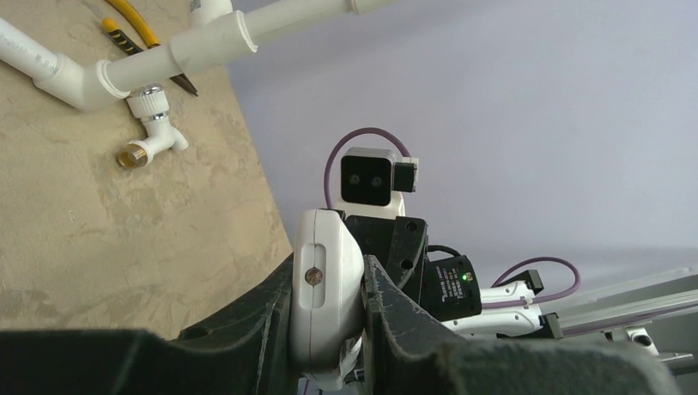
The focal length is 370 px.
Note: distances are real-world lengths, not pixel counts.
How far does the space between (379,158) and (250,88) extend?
53.2cm

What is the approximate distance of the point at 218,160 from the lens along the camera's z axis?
0.559 meters

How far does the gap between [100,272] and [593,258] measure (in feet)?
2.885

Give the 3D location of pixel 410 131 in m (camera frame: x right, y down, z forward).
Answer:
(0.122, -0.130, 0.729)

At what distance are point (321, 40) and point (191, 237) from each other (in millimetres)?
450

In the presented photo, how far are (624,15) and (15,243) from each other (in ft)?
2.942

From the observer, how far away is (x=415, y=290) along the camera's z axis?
254mm

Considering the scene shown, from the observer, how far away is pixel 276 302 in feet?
0.305

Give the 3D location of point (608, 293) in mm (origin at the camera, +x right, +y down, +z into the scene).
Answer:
(574, 212, 798)

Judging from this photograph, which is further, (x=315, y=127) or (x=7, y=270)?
(x=315, y=127)

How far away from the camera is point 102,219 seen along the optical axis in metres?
0.328

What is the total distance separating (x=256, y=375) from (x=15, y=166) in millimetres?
308

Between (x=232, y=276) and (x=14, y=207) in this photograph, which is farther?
(x=232, y=276)

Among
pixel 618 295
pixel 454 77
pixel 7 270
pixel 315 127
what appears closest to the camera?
pixel 7 270

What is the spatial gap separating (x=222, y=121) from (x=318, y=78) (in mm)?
212

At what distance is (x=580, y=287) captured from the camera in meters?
0.803

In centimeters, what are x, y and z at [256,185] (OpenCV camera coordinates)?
(-16.8, -2.2, 67.0)

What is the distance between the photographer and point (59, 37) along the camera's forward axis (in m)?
0.338

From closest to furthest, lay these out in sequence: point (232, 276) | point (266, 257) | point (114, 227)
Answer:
1. point (114, 227)
2. point (232, 276)
3. point (266, 257)

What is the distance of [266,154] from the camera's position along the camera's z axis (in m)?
0.765

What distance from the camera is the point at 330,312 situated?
0.337ft

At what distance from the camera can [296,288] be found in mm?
108

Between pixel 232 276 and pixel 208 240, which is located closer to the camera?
pixel 208 240
